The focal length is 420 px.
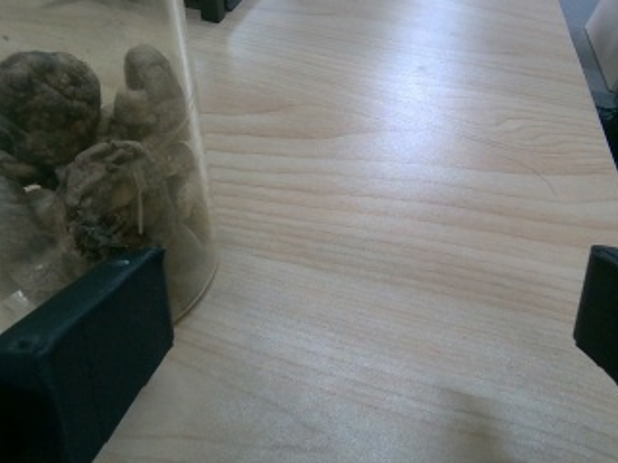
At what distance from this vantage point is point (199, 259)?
0.117 metres

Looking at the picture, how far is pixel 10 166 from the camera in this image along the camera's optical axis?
7.3 centimetres

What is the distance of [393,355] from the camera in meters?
0.118

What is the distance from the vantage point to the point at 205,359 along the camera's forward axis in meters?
0.114

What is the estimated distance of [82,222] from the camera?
8.3cm

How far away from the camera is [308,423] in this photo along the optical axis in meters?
0.106

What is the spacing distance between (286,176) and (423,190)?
53 millimetres

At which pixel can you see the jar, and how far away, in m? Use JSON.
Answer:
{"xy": [64, 164], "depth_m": 0.077}

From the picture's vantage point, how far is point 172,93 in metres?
0.086

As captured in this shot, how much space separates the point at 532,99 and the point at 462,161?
72 millimetres

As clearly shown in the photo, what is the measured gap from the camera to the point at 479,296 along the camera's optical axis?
0.132 meters

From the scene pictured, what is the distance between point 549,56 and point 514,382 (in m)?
0.209

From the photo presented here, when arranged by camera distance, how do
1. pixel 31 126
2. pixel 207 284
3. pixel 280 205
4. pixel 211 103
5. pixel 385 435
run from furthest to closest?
pixel 211 103
pixel 280 205
pixel 207 284
pixel 385 435
pixel 31 126

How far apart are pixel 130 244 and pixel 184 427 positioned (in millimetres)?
50

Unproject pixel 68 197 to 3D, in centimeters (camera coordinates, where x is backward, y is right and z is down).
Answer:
(-8.0, -4.4, -0.6)

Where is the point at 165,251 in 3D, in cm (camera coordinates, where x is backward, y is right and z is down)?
(-9.4, -3.1, 0.4)

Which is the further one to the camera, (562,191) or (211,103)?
(211,103)

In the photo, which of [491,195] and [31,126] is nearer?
[31,126]
